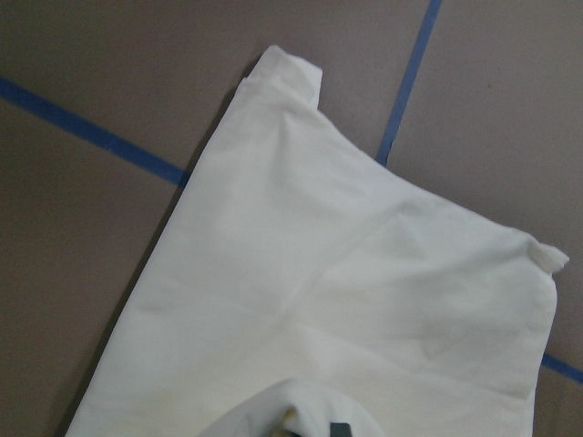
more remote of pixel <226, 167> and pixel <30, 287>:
Pixel <226, 167>.
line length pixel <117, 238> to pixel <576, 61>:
43.0 centimeters.
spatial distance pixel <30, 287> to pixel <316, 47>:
23.1 centimeters.
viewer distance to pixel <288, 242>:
26.9 centimeters.
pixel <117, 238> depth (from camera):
24.0 centimeters.
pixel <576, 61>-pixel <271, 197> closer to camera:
Pixel <271, 197>.
